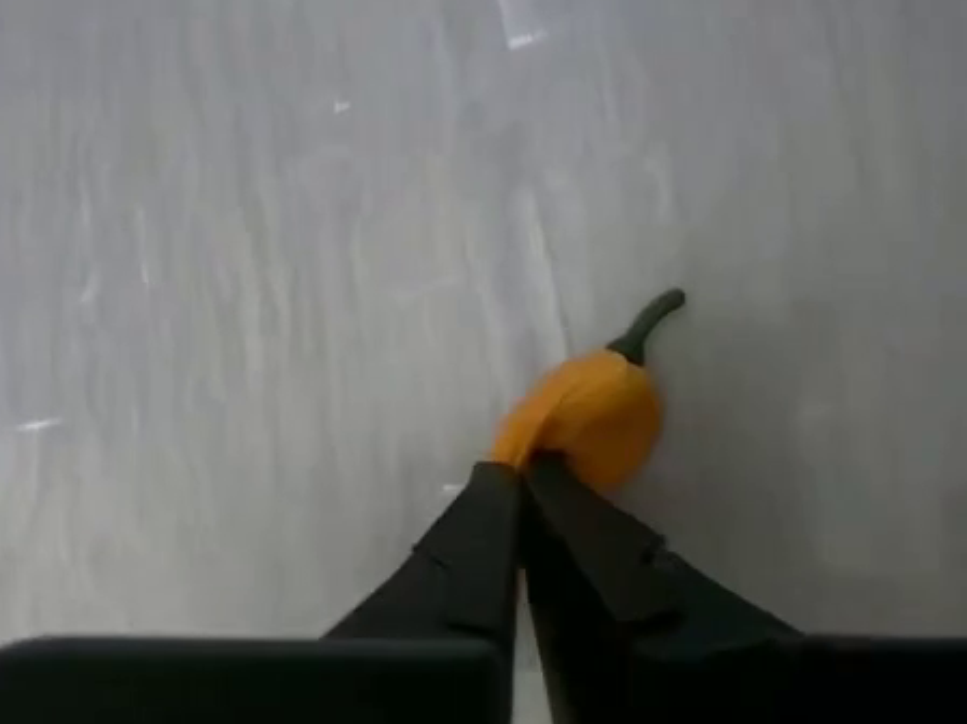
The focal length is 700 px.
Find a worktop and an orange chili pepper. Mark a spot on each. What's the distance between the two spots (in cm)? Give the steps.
Worktop: pixel (156, 240), depth ≈ 11.7 cm
Orange chili pepper: pixel (582, 416), depth ≈ 9.9 cm
Difference across the image ≈ 7.4 cm
Depth difference = 11.7 − 9.9 = 1.8 cm
Straight-line distance = √(difference across the image² + depth difference²) = √(7.4² + 1.8²) = 7.6 cm
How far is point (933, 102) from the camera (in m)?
0.088
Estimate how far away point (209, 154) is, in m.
0.114
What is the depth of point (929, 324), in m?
0.088
